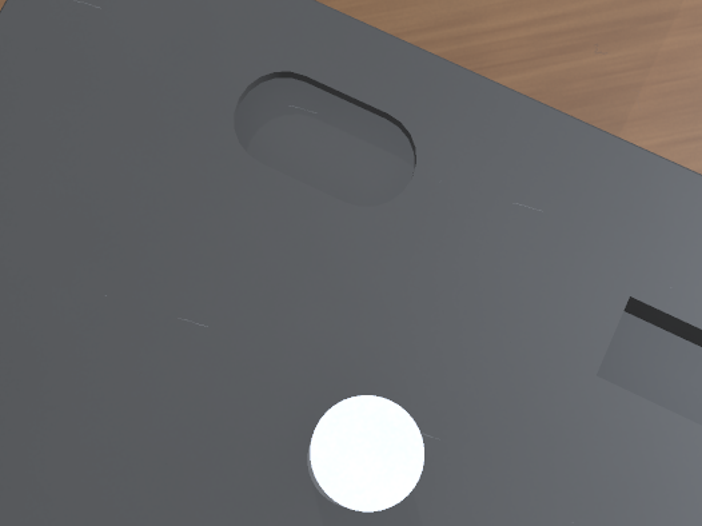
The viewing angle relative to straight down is 11 deg.
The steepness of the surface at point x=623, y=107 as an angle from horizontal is 0 deg.
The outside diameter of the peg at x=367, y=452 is 19 mm.
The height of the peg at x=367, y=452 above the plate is 45 mm.
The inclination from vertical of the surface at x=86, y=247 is 90 deg.
